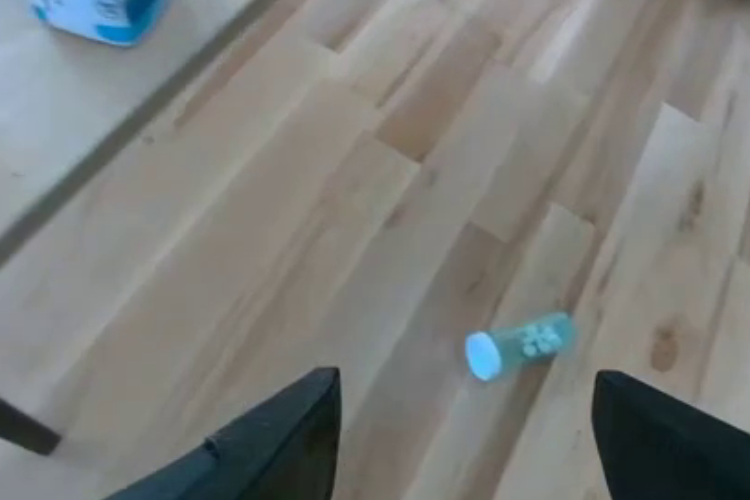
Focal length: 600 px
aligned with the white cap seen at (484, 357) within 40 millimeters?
No.
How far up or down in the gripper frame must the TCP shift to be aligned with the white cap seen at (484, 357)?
Down 91 millimeters.
